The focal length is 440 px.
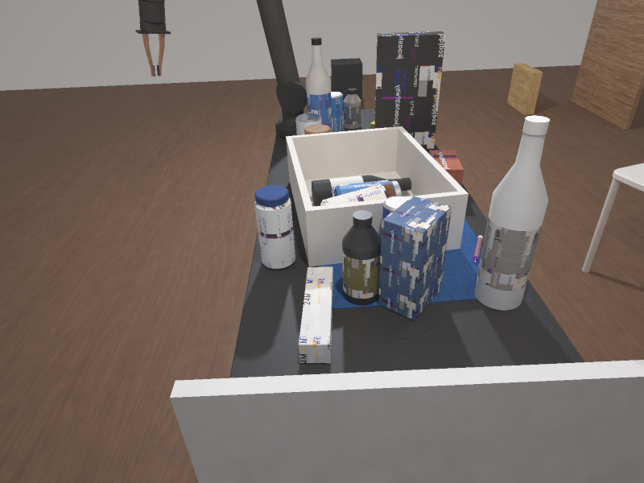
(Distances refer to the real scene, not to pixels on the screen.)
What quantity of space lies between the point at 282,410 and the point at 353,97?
4.042 ft

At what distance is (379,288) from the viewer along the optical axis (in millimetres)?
723

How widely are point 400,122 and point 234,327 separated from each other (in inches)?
37.97

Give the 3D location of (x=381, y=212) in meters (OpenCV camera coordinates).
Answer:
(0.108, -0.052, 0.803)

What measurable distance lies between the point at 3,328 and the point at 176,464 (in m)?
1.02

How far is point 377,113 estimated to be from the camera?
129.5 cm

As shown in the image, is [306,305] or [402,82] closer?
[306,305]

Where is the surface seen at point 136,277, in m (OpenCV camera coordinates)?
(-0.833, 0.161, 1.992)

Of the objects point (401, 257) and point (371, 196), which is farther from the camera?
point (371, 196)

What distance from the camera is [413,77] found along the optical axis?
48.50 inches

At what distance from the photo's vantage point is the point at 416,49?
1.19 metres

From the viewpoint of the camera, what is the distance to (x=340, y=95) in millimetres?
1429

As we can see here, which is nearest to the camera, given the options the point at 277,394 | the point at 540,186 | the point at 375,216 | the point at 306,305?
the point at 277,394

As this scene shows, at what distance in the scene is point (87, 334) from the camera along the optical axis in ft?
5.55

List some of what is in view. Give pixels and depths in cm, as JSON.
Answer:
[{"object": "bottle", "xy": [514, 224], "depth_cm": 63.6}, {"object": "box", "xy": [409, 82], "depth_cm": 124.0}]

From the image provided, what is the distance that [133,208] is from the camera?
256.7 centimetres

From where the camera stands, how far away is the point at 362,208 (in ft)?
2.60

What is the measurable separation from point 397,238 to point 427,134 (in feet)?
2.49
